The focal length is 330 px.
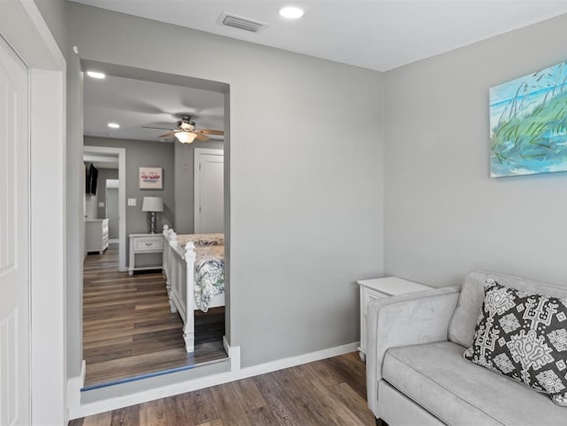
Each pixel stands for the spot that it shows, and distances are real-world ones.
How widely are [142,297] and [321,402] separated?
312 centimetres

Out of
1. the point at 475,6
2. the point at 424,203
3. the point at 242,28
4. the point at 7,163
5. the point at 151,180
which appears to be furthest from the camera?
the point at 151,180

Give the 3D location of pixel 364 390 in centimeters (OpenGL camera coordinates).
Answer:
(59, -128, -237)

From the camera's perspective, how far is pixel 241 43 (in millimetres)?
2518

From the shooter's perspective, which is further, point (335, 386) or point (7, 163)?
point (335, 386)

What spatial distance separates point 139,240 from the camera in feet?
19.7

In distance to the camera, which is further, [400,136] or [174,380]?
[400,136]

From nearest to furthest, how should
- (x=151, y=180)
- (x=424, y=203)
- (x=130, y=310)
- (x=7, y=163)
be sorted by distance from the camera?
(x=7, y=163) → (x=424, y=203) → (x=130, y=310) → (x=151, y=180)

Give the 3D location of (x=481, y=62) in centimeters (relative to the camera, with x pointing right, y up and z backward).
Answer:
(142, 108, -232)

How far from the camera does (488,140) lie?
2261 mm

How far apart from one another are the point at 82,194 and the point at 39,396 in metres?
1.20

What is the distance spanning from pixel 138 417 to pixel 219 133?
11.9ft

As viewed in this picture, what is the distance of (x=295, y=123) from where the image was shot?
2.73m

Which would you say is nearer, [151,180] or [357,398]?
[357,398]

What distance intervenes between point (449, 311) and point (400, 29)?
1.95 metres

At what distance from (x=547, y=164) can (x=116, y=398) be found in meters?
3.08

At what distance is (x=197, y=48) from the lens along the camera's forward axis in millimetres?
2390

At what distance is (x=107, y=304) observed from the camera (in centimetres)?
417

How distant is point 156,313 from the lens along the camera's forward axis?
381 cm

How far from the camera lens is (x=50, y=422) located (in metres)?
1.84

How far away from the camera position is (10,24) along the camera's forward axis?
1303 millimetres

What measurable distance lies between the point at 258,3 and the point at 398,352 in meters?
2.24

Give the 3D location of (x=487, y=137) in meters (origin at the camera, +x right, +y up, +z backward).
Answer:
(1.43, 0.53, -2.27)
